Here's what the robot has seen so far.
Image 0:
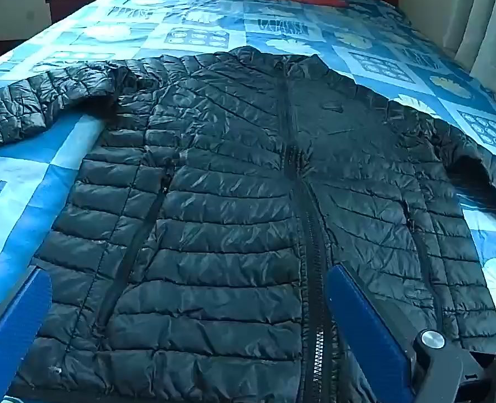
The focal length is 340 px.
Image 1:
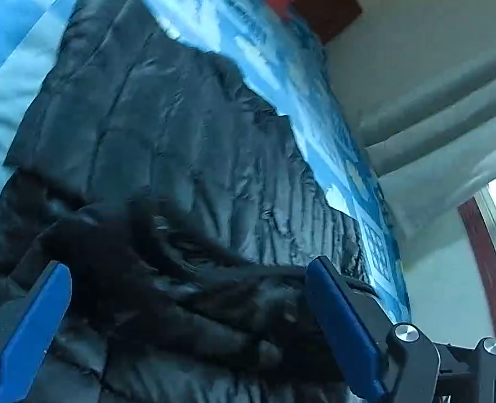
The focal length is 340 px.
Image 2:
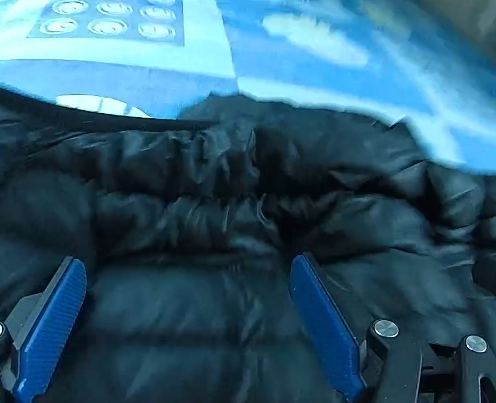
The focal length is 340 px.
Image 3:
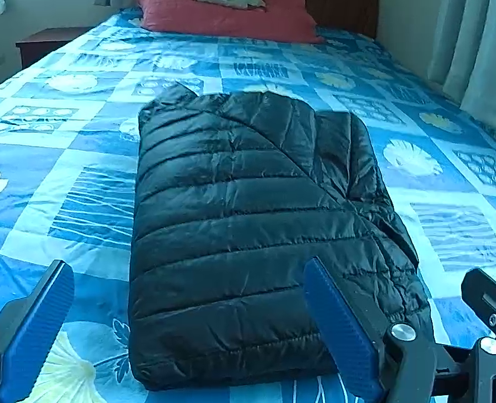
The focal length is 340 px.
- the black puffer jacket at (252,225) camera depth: 26.5 cm
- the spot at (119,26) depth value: 130.0 cm
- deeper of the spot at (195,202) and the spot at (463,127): the spot at (463,127)
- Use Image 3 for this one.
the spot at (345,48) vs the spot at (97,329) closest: the spot at (97,329)
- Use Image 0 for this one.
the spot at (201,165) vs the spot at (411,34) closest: the spot at (201,165)
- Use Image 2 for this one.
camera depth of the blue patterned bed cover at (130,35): 28.3 cm
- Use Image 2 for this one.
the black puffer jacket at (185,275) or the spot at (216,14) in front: the black puffer jacket at (185,275)
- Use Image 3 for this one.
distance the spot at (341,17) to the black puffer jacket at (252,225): 184.0 cm
